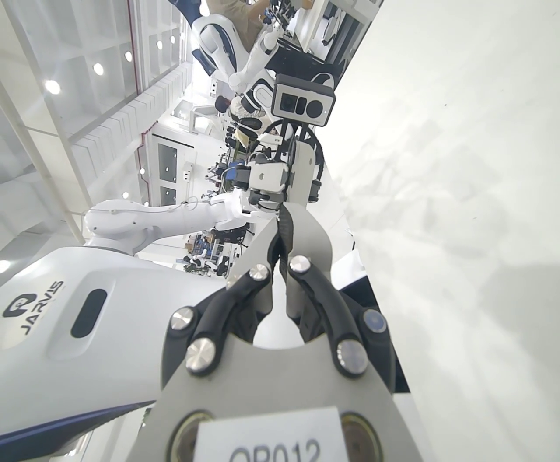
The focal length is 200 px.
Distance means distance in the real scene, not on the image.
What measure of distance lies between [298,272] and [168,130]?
5.645m

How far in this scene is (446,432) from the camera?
15.8cm

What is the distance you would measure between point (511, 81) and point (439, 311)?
222mm

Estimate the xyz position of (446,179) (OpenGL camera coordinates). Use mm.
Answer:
(167, 41, -214)

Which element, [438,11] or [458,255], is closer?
[458,255]

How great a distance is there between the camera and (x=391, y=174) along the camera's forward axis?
291 mm

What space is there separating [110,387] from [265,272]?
1.294ft

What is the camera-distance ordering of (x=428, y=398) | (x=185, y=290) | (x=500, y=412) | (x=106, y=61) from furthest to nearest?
(x=106, y=61) → (x=185, y=290) → (x=428, y=398) → (x=500, y=412)

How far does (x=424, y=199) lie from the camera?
0.232 meters

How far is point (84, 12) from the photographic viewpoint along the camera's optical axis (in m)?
2.692

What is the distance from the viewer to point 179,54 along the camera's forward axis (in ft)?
15.190

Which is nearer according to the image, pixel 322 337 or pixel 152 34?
pixel 322 337

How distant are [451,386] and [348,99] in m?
0.502

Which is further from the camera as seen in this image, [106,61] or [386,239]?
[106,61]

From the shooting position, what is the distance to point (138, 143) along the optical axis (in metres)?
4.048

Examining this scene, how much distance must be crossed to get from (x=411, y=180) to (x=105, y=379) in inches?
20.15

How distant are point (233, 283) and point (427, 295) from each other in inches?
8.30

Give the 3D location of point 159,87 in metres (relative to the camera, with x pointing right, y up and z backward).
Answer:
(-2.853, 2.740, -4.148)

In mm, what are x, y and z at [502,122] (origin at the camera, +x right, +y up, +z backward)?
(190, 86, -178)

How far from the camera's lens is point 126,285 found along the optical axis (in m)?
0.346

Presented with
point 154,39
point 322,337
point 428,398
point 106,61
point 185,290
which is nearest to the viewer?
point 322,337

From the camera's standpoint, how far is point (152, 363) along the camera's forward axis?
311mm

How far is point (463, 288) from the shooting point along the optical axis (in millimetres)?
176
